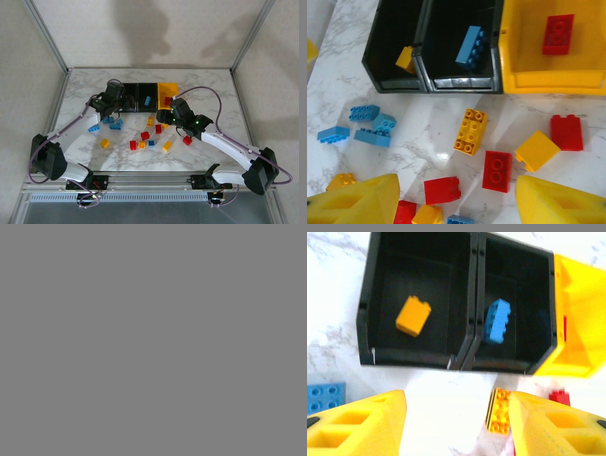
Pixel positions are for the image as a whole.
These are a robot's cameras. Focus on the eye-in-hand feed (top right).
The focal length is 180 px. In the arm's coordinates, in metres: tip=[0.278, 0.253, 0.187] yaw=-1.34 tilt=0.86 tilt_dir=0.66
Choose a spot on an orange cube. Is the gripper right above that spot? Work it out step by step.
Orange cube: pixel (537, 150)
Where the gripper would land: (512, 179)
Gap right in the picture ≈ 0.033 m
Gap up in the picture ≈ 0.031 m
Picture right, in the arm's axes = (cos(yaw), sin(yaw)) = (cos(-1.34), sin(-1.34)) = (0.229, -0.973)
Picture up, in the arm's axes = (-sin(yaw), cos(yaw)) = (0.973, 0.229)
Move = gap right × picture right + gap up × picture up = 0.033 × (0.229, -0.973) + 0.031 × (0.973, 0.229) = (0.038, -0.025) m
Goal = tip + move = (0.278, 0.253) + (0.038, -0.025) = (0.316, 0.228) m
Distance to move = √(0.038² + (-0.025)²) = 0.045 m
Lined up (within 0.02 m)? 0.045 ≥ 0.02, so no
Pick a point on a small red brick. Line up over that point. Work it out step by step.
Small red brick: pixel (442, 190)
Where the gripper would land: (512, 179)
Gap right in the picture ≈ -0.091 m
Gap up in the picture ≈ -0.015 m
Picture right, in the arm's axes = (cos(yaw), sin(yaw)) = (cos(-1.34), sin(-1.34)) = (0.229, -0.973)
Picture up, in the arm's axes = (-sin(yaw), cos(yaw)) = (0.973, 0.229)
Move = gap right × picture right + gap up × picture up = -0.091 × (0.229, -0.973) + (-0.015) × (0.973, 0.229) = (-0.035, 0.085) m
Goal = tip + move = (0.278, 0.253) + (-0.035, 0.085) = (0.243, 0.338) m
Distance to move = √((-0.035)² + 0.085²) = 0.092 m
Lined up already (within 0.02 m)? 0.092 ≥ 0.02, so no
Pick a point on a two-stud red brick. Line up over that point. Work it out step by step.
Two-stud red brick: pixel (497, 171)
Where the gripper would land: (512, 179)
Gap right in the picture ≈ -0.018 m
Gap up in the picture ≈ 0.009 m
Picture right, in the arm's axes = (cos(yaw), sin(yaw)) = (cos(-1.34), sin(-1.34)) = (0.229, -0.973)
Picture up, in the arm's axes = (-sin(yaw), cos(yaw)) = (0.973, 0.229)
Move = gap right × picture right + gap up × picture up = -0.018 × (0.229, -0.973) + 0.009 × (0.973, 0.229) = (0.005, 0.020) m
Goal = tip + move = (0.278, 0.253) + (0.005, 0.020) = (0.283, 0.273) m
Distance to move = √(0.005² + 0.020²) = 0.021 m
Lined up already (within 0.02 m)? 0.021 ≥ 0.02, so no
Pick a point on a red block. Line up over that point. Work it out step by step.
Red block: pixel (567, 132)
Where the gripper would land: (512, 179)
Gap right in the picture ≈ 0.067 m
Gap up in the picture ≈ 0.052 m
Picture right, in the arm's axes = (cos(yaw), sin(yaw)) = (cos(-1.34), sin(-1.34)) = (0.229, -0.973)
Picture up, in the arm's axes = (-sin(yaw), cos(yaw)) = (0.973, 0.229)
Move = gap right × picture right + gap up × picture up = 0.067 × (0.229, -0.973) + 0.052 × (0.973, 0.229) = (0.066, -0.053) m
Goal = tip + move = (0.278, 0.253) + (0.066, -0.053) = (0.344, 0.200) m
Distance to move = √(0.066² + (-0.053)²) = 0.085 m
Lined up already (within 0.02 m)? 0.085 ≥ 0.02, so no
